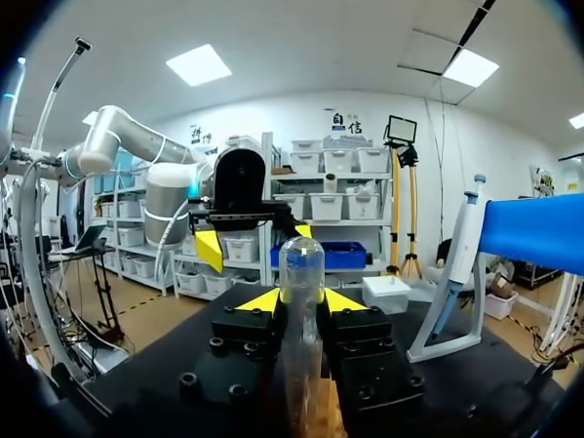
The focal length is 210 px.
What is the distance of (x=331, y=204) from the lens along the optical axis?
1699 millimetres

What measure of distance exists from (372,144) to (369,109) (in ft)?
1.625

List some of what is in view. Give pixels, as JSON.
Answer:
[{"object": "rack", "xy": [319, 428]}, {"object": "tube", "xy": [301, 330]}]

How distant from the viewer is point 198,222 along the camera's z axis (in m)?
0.210

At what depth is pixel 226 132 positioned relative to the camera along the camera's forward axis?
253.2 centimetres

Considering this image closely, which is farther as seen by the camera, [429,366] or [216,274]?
[216,274]

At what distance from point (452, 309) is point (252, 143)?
2.120 m

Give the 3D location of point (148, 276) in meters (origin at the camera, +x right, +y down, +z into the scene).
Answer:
(-2.058, 0.822, 2.335)

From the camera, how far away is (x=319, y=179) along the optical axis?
6.027 feet

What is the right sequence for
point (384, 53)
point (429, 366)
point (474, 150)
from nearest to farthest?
point (429, 366)
point (384, 53)
point (474, 150)

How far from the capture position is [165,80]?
5.796 ft

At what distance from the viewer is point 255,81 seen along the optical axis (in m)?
2.100

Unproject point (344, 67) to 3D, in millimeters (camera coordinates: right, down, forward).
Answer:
(560, -1680, 1779)

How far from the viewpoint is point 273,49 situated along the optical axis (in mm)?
1531

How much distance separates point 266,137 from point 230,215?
70.32 inches

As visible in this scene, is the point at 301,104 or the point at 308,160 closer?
the point at 308,160

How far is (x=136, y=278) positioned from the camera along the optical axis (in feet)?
7.468

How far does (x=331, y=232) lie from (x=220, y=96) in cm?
235.9
